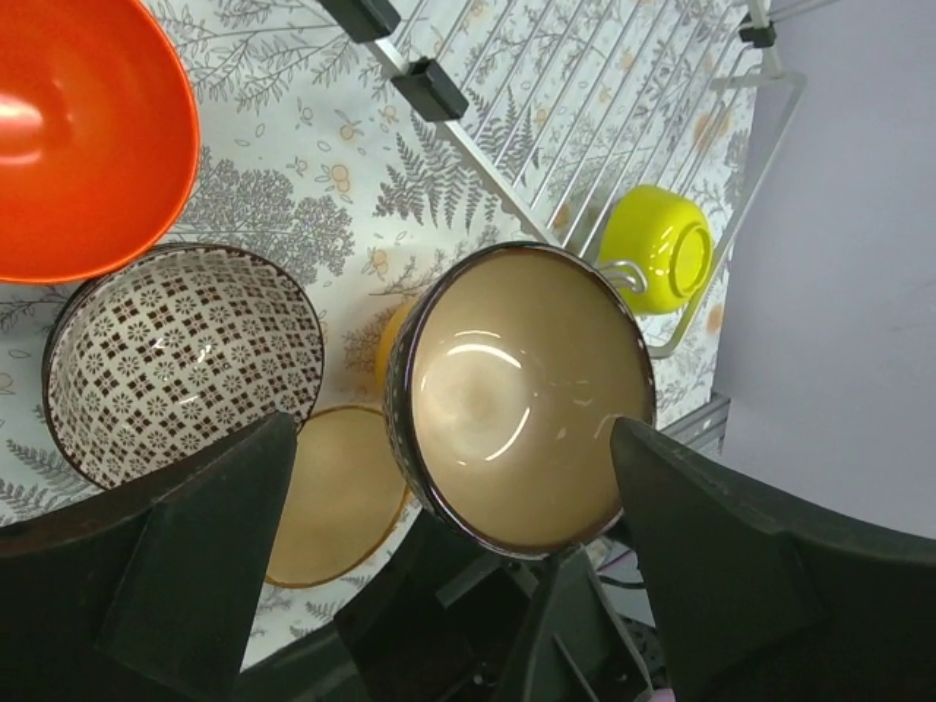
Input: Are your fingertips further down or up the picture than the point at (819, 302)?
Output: down
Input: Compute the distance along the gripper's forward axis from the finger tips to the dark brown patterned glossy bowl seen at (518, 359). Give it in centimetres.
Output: 7
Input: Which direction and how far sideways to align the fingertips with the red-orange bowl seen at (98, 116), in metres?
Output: 0.13 left
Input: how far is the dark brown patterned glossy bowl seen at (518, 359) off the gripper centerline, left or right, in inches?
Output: 1 right
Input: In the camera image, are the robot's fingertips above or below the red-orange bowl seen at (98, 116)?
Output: below
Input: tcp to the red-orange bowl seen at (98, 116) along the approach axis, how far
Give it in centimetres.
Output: 12
